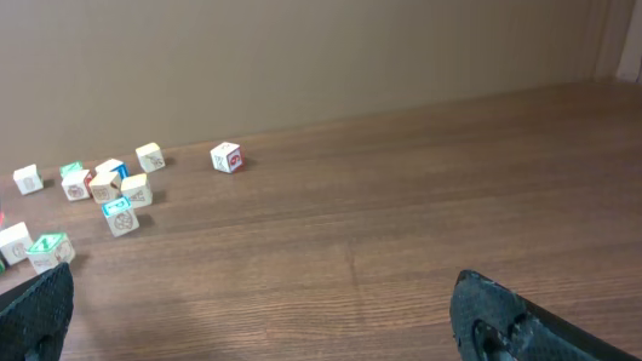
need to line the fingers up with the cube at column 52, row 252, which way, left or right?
Left
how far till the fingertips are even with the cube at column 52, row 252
24.2 centimeters
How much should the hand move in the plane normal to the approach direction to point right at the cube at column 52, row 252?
Left 21.5 centimeters / down 19.3 centimeters
